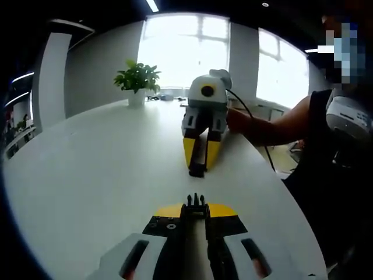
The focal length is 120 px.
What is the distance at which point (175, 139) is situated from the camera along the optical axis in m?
0.300

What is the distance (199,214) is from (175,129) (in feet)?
0.941

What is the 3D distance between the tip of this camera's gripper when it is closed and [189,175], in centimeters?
6.1

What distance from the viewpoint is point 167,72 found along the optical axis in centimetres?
201.6

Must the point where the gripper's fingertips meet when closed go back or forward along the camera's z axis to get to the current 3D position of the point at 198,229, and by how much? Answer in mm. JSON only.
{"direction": "back", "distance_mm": 19}

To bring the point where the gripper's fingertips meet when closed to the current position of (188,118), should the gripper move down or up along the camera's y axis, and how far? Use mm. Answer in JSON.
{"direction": "up", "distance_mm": 101}

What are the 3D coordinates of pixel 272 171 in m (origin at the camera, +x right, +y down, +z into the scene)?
(0.156, 0.048, 0.198)

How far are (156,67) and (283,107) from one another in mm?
2739

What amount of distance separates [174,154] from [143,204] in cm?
12.3

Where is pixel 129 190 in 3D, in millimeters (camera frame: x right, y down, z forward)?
(-83, 59, 145)

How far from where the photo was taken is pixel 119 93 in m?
2.013

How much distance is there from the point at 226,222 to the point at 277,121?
16.16 inches

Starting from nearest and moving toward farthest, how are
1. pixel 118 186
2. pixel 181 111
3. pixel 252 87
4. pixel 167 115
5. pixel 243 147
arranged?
pixel 118 186 < pixel 243 147 < pixel 167 115 < pixel 181 111 < pixel 252 87

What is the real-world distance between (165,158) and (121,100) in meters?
2.494

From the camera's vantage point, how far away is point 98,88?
1.882 meters

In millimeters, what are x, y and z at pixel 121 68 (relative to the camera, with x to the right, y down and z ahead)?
(-1397, -1547, 1795)

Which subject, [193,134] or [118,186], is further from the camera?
[193,134]

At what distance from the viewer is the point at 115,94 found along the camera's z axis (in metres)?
2.007

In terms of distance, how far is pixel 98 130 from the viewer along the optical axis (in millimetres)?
335

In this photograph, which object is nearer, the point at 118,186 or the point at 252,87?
the point at 118,186

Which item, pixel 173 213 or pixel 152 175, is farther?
pixel 152 175

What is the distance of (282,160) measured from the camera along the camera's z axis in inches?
71.57

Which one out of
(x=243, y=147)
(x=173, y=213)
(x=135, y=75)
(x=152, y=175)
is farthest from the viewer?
(x=135, y=75)

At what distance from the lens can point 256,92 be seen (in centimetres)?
205.1

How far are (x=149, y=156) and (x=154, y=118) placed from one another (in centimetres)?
29.4

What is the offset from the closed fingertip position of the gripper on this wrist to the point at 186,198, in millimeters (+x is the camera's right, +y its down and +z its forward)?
(-4, 14, 21)

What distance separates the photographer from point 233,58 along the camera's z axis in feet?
5.905
